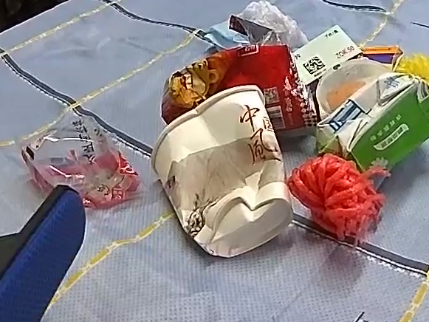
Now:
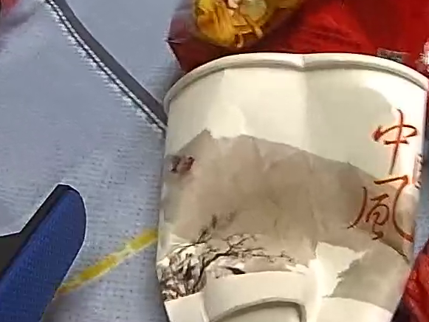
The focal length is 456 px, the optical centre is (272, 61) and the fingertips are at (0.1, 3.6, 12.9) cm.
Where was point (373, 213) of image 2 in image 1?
[256, 151]
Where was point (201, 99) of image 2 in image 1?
[166, 148]
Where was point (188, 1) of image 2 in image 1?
[167, 90]
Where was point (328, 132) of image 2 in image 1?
[221, 132]
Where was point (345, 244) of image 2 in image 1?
[254, 172]
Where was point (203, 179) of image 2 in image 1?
[182, 181]
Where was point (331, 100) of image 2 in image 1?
[215, 117]
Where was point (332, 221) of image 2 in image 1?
[244, 167]
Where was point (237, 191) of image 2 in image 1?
[199, 179]
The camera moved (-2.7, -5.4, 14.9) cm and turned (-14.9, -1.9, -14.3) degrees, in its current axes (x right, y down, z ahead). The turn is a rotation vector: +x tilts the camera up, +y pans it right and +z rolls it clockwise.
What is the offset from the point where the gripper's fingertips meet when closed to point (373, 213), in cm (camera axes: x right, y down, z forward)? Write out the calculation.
Same point in image 1: (256, 151)
Lens distortion: large, but it has little effect on this depth
Without the rotation = (256, 151) rotated by (14.9, 1.9, 14.3) degrees = (264, 28)
Disparity in y = 28 − 213 = -185 px
Pixels from centre = 28 − 61 = -33 px
Depth = (focal length × move down − pixels from centre × move ahead) ÷ disparity = (456 × (-5.4) − (-33) × 14.9) ÷ (-185) = (-2462.4 − (-491.7)) ÷ (-185) = -1970.7 ÷ (-185) = 10.7 cm
Right of the camera ≈ 2.5 cm
Down from the camera ≈ 3.7 cm
From the fingertips = (right, down, depth) − fingertips = (2.5, 3.7, 10.7) − (0.1, 3.6, 12.9) = (2.4, 0.1, -2.2) cm
If I closed now, would that point be between the fingertips? maybe
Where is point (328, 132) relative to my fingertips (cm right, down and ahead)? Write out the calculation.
Same point in image 1: (221, 132)
Lens distortion: small
Without the rotation = (221, 132) rotated by (14.9, 1.9, 14.3) degrees = (235, 1)
Disparity in y = 1 − 132 = -131 px
Pixels from centre = 1 − 61 = -60 px
Depth = (focal length × move down − pixels from centre × move ahead) ÷ disparity = (456 × (-5.4) − (-60) × 14.9) ÷ (-131) = (-2462.4 − (-894)) ÷ (-131) = -1568.4 ÷ (-131) = 12.0 cm
Right of the camera = (x − centre x) × depth ÷ focal length = (328 − 272) × 12.0 ÷ 456 = 1.5 cm
Down from the camera = (y − centre y) × depth ÷ focal length = (132 − 61) × 12.0 ÷ 456 = 1.9 cm
From the fingertips = (right, down, depth) − fingertips = (1.5, 1.9, 12.0) − (0.1, 3.6, 12.9) = (1.4, -1.7, -0.9) cm
If I closed now, would that point be between the fingertips? no
